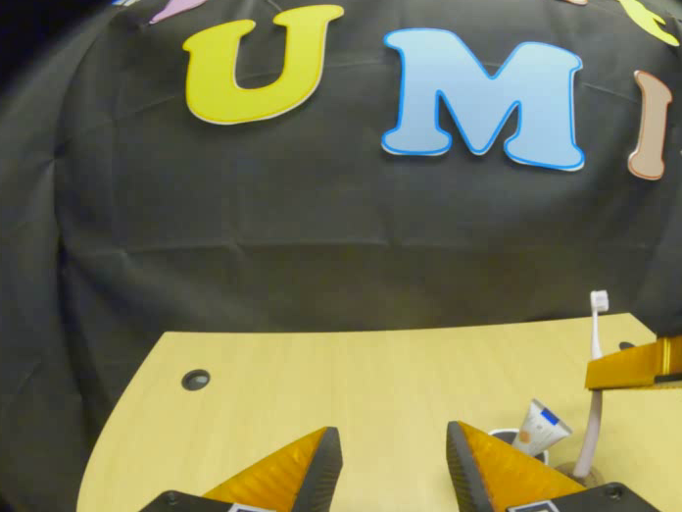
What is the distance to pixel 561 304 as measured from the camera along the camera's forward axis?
0.607 m

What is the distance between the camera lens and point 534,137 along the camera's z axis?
0.477 metres

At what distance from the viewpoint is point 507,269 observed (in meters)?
0.592

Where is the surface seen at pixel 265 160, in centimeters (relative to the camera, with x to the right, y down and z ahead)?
(-15.3, -21.3, 57.2)

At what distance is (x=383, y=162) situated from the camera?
1.825 feet

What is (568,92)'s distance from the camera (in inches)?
16.06

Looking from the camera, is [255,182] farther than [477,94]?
Yes

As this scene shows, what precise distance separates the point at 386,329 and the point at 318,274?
0.653 feet

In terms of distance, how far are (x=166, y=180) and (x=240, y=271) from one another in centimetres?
29.3

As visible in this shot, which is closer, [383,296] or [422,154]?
[422,154]

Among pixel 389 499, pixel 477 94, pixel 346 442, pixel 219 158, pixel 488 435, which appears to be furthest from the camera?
pixel 219 158

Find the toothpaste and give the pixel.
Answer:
(542, 425)

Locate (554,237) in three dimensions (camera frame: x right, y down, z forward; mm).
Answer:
(446, -59, 549)

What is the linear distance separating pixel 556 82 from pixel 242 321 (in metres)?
0.913

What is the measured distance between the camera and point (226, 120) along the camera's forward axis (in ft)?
1.795

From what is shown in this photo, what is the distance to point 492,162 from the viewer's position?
20.23 inches

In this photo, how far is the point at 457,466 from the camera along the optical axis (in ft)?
0.304

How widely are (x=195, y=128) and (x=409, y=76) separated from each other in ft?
1.405
